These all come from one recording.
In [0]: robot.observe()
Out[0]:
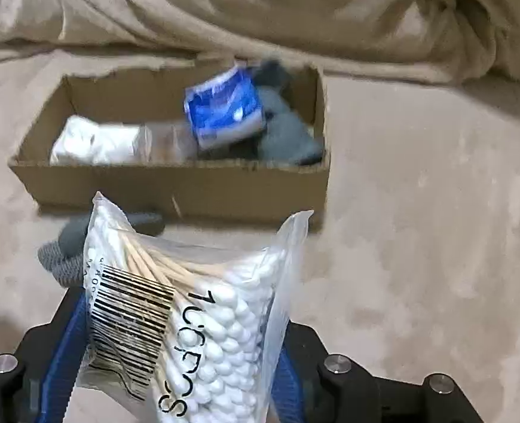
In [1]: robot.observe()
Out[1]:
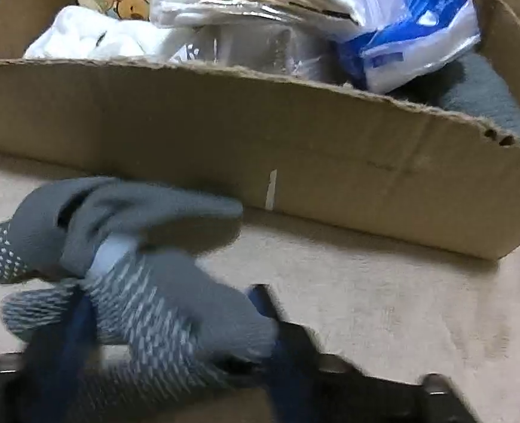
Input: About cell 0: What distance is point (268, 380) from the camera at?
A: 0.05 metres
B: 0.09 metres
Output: B: 0.09 metres
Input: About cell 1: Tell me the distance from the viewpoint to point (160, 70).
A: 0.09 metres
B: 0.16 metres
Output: A: 0.09 metres
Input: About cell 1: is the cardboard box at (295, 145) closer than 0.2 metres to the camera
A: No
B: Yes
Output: B: Yes
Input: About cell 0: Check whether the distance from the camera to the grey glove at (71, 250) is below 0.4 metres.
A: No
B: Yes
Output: B: Yes
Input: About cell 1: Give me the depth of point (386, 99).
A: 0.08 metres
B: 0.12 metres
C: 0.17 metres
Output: A: 0.08 metres
